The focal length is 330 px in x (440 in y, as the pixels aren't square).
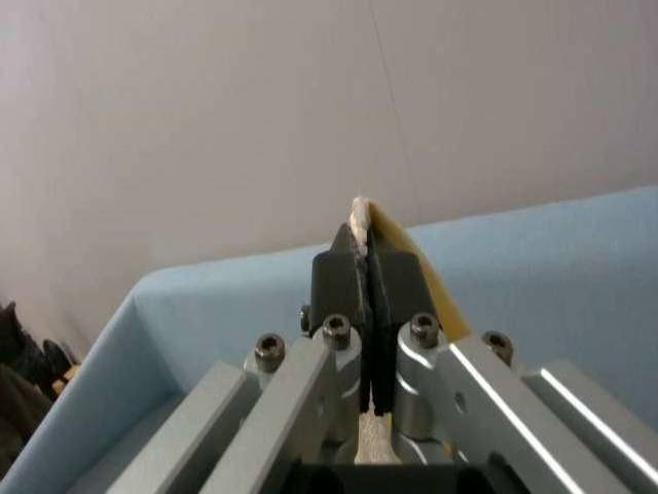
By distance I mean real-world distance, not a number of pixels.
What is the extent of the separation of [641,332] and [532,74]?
285 millimetres

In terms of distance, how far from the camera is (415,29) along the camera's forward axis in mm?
531

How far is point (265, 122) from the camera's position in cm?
76.7

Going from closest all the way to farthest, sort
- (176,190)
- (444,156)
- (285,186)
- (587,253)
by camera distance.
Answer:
(587,253), (444,156), (285,186), (176,190)

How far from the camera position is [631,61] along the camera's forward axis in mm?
414

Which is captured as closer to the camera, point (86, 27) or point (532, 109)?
point (532, 109)

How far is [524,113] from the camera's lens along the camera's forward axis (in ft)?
1.63

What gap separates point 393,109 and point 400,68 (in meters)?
0.06

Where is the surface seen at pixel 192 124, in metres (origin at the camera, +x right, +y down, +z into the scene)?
(-0.358, -0.252, 0.895)

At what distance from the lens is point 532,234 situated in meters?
0.46

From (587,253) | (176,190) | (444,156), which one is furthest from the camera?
(176,190)

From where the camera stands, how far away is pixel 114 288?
169.2 cm

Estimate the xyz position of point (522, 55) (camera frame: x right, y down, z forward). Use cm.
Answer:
(28.0, -20.6, 47.1)

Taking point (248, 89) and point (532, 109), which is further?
point (248, 89)

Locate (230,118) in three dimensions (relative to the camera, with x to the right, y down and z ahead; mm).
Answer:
(-233, -238, 817)

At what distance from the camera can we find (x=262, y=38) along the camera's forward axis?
2.242 ft

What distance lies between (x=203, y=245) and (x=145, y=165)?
0.28 metres

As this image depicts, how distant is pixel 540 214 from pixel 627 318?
0.14m

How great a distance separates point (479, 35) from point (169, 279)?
41.42 inches

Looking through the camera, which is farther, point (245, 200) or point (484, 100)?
point (245, 200)

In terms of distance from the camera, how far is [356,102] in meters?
0.63

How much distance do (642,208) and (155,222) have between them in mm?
1284

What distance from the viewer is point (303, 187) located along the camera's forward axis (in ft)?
2.56
